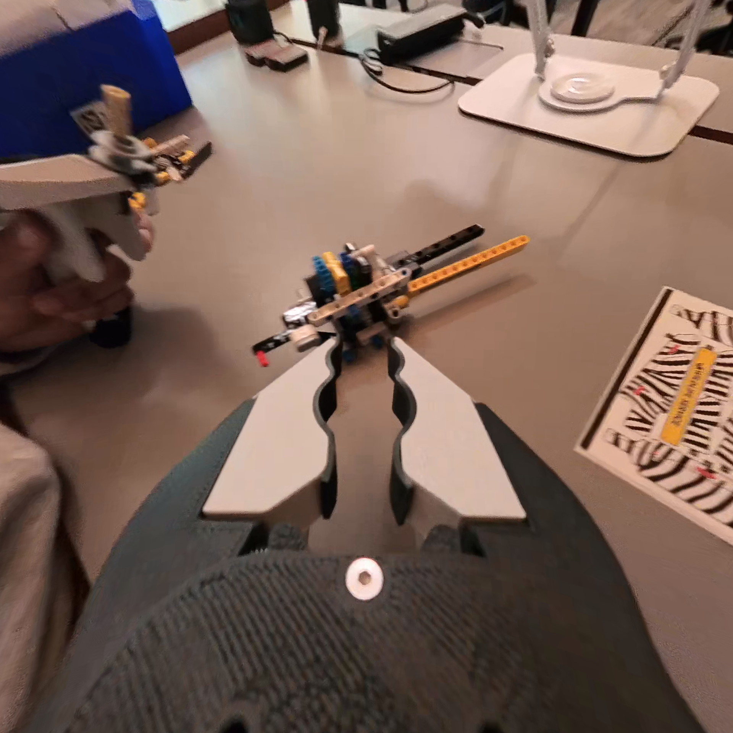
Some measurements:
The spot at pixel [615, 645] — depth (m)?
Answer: 0.046 m, roughly.
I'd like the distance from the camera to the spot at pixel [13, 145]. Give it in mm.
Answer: Close to 365 mm.
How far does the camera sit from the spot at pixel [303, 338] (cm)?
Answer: Roughly 18.5 cm from the viewpoint.
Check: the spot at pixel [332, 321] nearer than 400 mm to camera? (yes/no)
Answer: Yes.
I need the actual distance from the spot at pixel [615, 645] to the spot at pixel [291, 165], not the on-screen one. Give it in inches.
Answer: The distance is about 16.7 in.
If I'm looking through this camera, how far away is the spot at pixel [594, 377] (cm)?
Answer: It's about 19.1 cm away.
